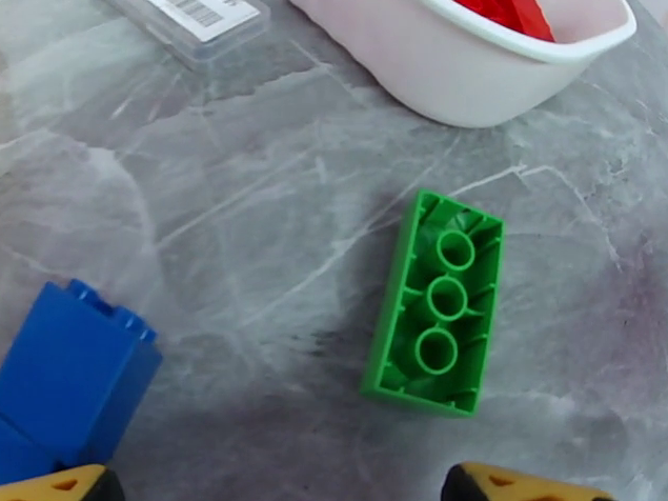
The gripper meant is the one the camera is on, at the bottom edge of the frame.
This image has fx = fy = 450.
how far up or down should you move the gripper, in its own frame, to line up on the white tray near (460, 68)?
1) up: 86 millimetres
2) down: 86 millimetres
1
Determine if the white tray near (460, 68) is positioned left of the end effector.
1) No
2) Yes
1
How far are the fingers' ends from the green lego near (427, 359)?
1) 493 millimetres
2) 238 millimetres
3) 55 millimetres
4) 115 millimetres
3
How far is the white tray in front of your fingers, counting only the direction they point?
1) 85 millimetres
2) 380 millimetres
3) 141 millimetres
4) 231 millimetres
1
